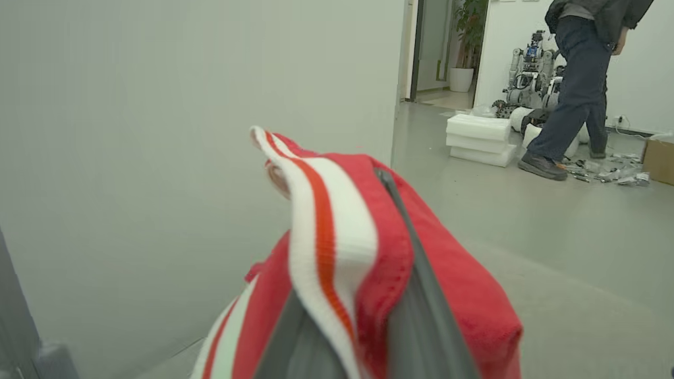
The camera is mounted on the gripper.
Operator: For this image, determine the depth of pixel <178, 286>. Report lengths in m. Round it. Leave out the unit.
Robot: 0.66
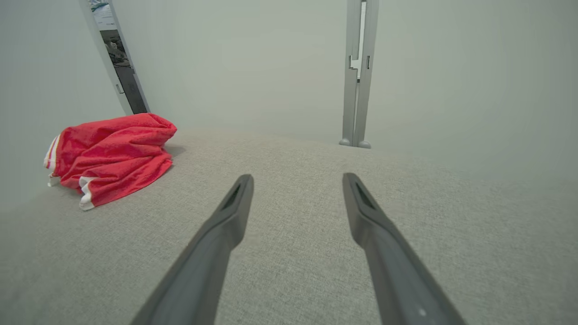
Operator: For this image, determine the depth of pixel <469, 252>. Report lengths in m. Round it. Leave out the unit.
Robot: 0.21
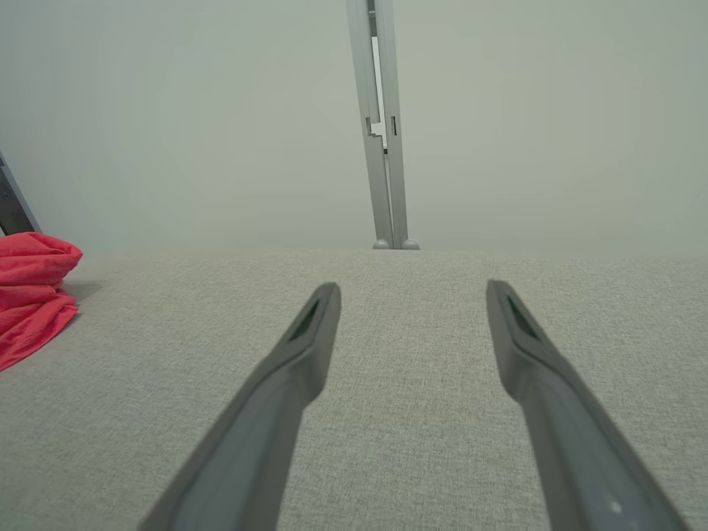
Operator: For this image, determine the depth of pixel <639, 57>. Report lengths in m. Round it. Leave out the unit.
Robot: 0.53
